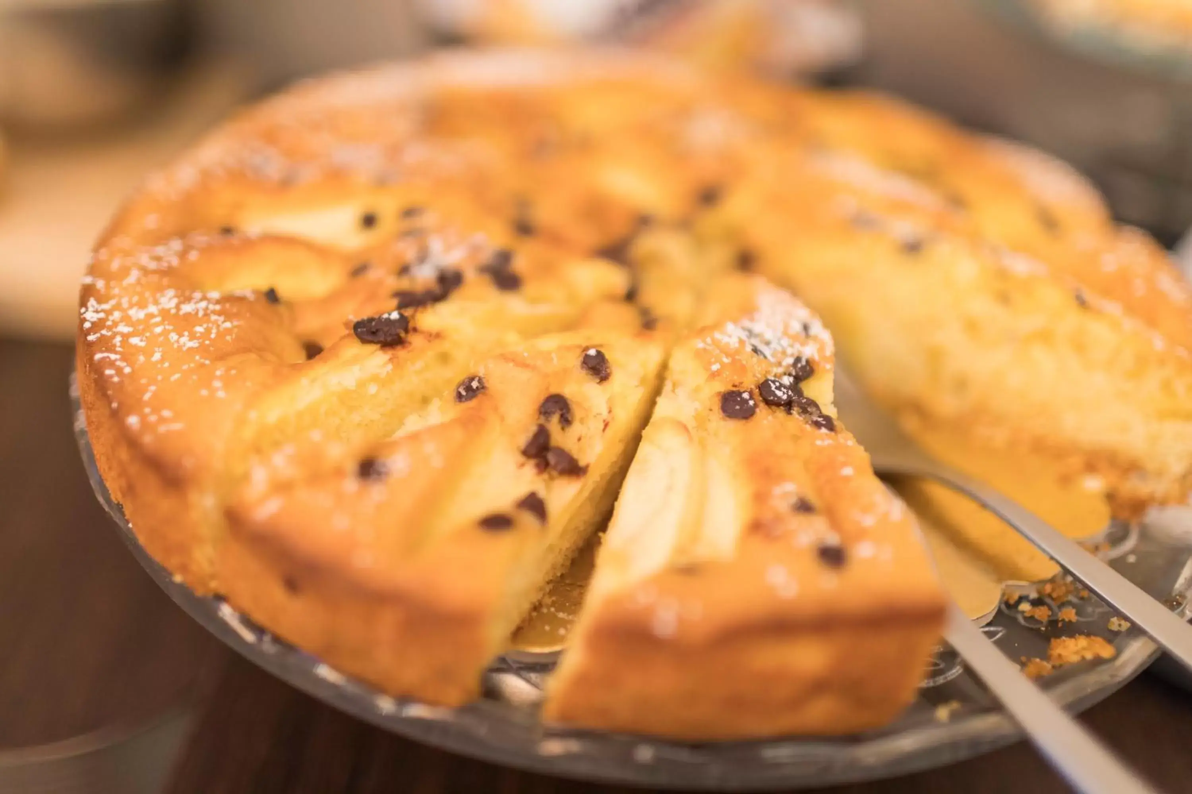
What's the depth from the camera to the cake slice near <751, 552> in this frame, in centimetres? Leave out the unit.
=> 24.1
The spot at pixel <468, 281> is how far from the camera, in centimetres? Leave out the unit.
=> 31.8
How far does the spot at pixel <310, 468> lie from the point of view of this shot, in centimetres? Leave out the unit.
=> 25.4
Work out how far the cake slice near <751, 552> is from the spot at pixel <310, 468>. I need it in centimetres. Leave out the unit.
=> 9.4
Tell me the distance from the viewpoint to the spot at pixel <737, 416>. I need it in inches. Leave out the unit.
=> 10.9
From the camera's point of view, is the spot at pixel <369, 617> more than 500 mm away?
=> Nope
